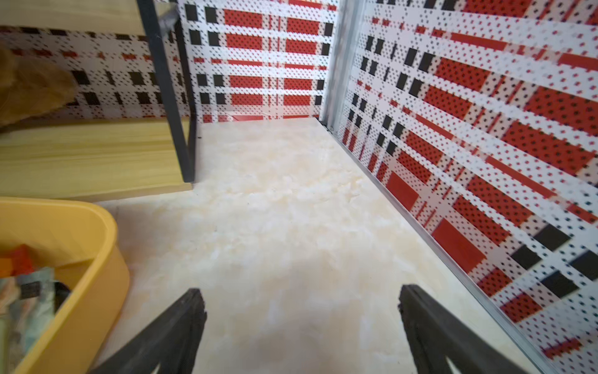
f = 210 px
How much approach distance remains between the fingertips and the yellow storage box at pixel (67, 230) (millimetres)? 87
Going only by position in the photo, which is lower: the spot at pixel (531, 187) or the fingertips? the fingertips
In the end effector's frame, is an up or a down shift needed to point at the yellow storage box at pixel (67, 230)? down
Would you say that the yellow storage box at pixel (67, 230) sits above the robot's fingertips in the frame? yes
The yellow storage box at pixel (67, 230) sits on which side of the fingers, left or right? left
